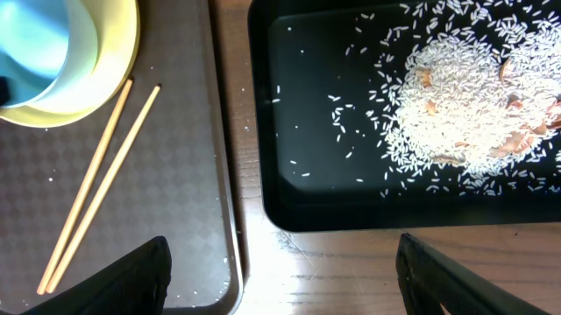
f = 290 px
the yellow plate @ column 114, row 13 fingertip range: 264 mm
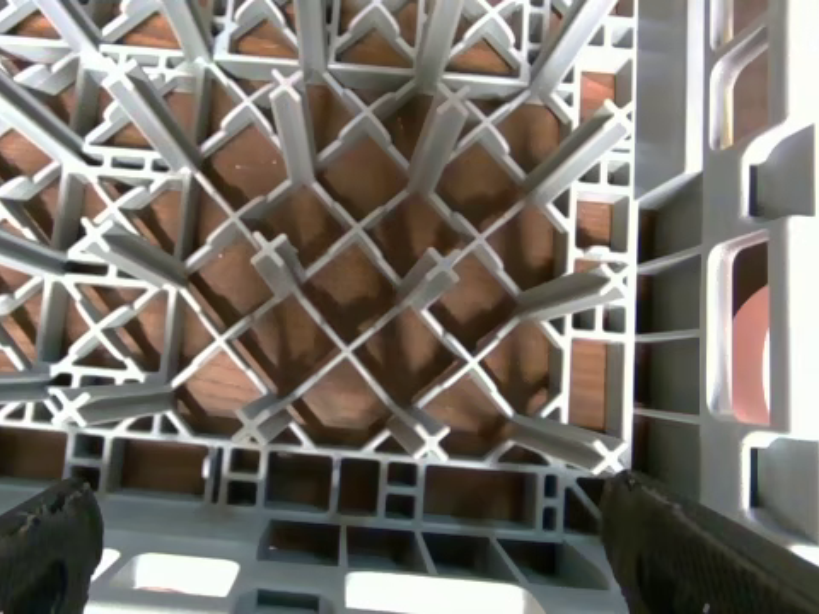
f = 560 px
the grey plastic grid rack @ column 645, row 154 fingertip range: 224 mm
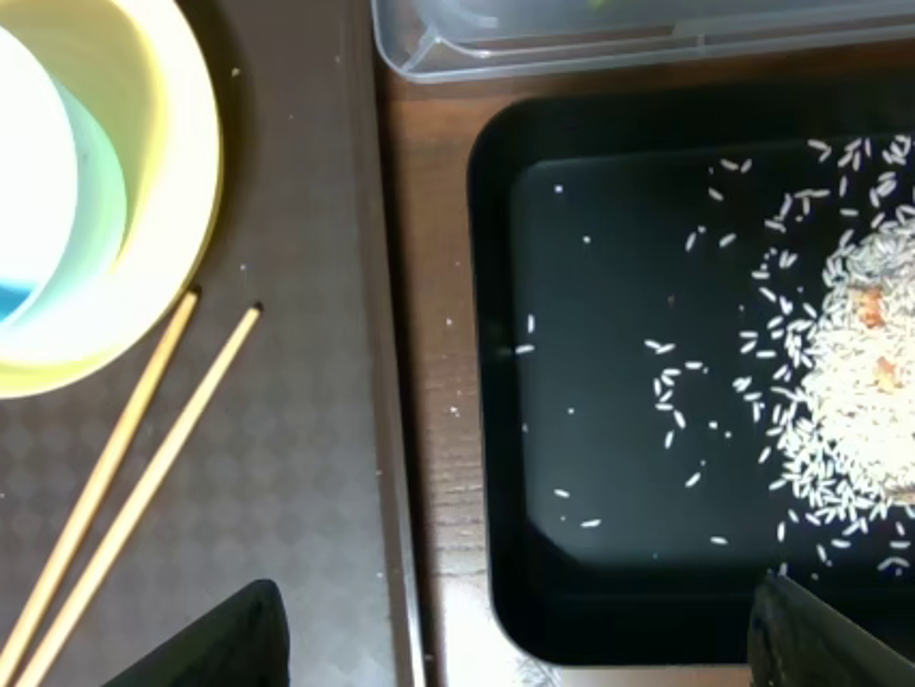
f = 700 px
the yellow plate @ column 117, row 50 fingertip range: 288 mm
